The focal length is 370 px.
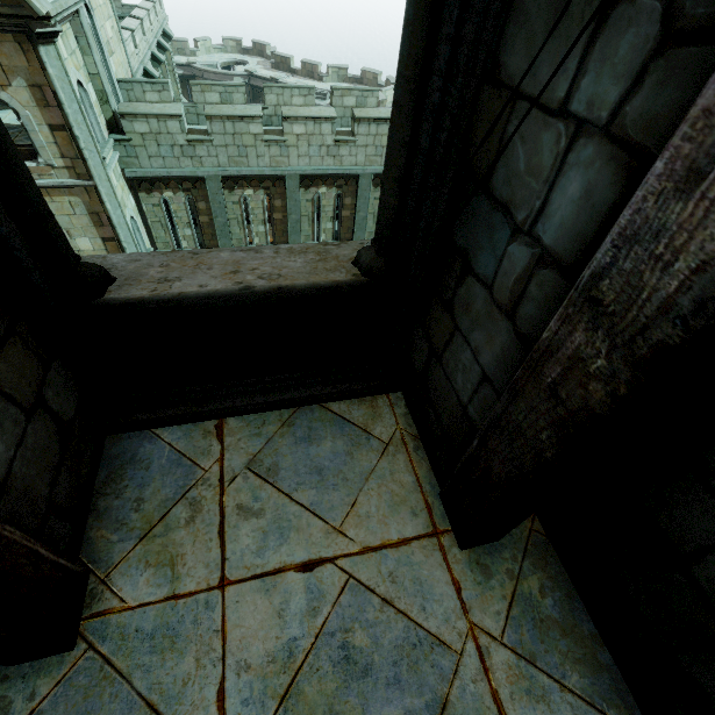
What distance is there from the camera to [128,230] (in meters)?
13.5

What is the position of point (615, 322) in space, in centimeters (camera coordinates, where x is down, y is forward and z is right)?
(-10, 102, 70)

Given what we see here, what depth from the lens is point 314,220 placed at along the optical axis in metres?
17.5

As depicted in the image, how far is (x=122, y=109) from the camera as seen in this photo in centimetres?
1261

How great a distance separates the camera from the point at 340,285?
7.11 ft

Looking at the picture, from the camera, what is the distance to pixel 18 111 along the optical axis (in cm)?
1021

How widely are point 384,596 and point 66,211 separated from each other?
1571 cm

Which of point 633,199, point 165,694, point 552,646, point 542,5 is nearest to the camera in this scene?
point 633,199

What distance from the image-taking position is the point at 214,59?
42.1m

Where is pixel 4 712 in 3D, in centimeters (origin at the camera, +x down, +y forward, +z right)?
(150, 157, -149)

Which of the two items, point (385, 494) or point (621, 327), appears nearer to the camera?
point (621, 327)

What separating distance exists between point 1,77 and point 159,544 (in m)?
14.1

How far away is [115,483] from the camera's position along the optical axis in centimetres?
223

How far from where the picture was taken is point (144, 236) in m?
15.9

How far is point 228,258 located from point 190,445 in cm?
124

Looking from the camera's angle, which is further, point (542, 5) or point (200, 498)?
point (200, 498)

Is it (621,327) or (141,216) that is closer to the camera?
(621,327)

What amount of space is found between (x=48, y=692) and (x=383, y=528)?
5.47 feet

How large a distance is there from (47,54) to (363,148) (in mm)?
10206

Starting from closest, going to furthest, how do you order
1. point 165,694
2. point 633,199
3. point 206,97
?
point 633,199
point 165,694
point 206,97

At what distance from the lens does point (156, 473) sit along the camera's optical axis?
7.50ft

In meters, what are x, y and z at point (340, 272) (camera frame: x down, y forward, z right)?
(-0.53, 2.29, -0.11)

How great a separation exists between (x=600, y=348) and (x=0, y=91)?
1526cm
